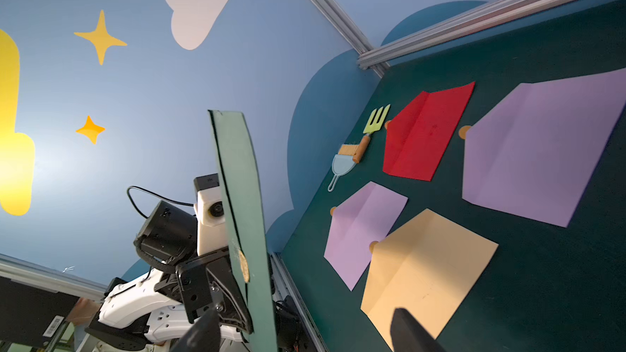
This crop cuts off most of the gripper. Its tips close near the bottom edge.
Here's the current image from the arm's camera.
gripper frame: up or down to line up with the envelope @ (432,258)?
down

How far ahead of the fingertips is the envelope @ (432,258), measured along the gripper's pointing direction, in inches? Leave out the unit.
9.9

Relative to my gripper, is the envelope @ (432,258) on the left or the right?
right

